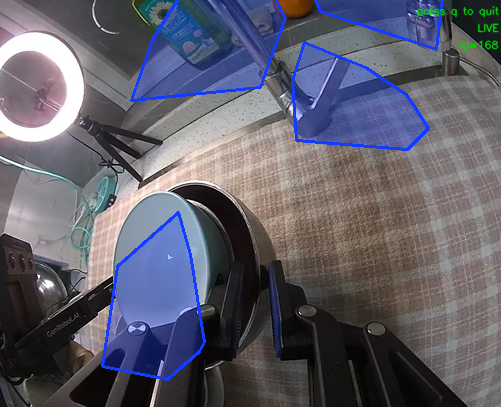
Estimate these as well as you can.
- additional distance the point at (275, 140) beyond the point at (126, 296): 0.139 m.
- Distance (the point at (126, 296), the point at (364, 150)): 0.263 m.
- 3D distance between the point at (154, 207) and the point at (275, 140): 0.187 m.
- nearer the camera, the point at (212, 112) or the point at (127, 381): The point at (127, 381).
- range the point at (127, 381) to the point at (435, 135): 0.296 m.
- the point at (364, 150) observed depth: 0.214 m.
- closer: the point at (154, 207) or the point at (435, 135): The point at (154, 207).
